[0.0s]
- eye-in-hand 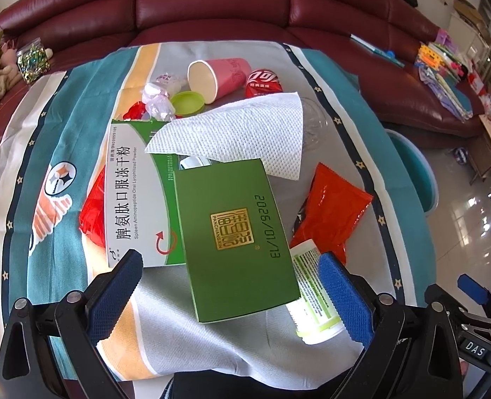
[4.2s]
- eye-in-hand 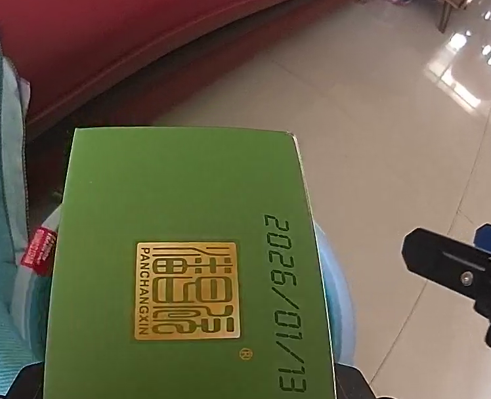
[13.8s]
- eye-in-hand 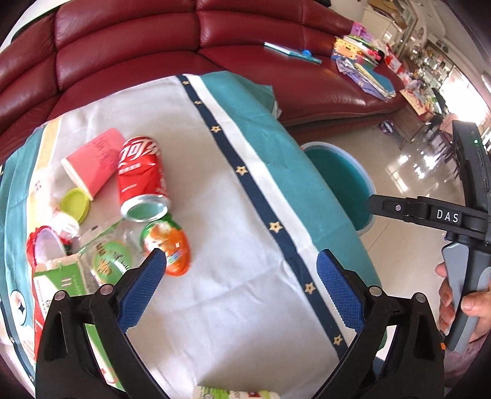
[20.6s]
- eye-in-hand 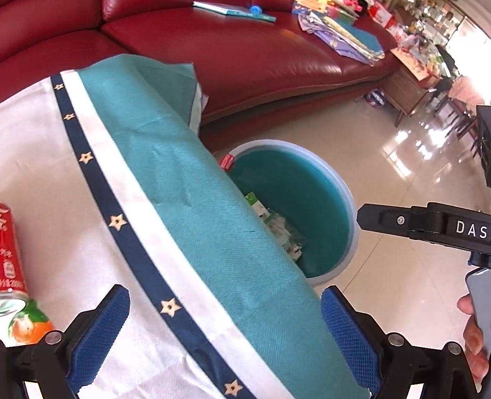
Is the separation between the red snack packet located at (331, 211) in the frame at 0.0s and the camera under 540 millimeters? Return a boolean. true
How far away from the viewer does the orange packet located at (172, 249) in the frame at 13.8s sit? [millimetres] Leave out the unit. 180
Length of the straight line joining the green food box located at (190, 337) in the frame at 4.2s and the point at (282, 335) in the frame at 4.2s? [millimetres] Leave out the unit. 20
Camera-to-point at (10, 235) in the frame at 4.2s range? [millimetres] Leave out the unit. 339
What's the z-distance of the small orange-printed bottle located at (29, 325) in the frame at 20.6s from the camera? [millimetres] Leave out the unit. 114
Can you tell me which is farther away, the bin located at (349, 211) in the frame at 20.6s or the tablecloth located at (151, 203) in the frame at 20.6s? bin
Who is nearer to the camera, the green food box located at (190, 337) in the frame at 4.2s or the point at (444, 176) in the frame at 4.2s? green food box located at (190, 337) in the frame at 4.2s
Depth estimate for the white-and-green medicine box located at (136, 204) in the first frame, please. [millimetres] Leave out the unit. 171
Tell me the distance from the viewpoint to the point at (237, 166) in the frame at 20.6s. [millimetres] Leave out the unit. 382
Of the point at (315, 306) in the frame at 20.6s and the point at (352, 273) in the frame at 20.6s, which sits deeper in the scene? point at (352, 273) in the frame at 20.6s
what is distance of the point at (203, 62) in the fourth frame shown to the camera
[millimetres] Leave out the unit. 508
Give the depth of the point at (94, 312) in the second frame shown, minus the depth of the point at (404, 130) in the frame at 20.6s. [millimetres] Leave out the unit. -1594
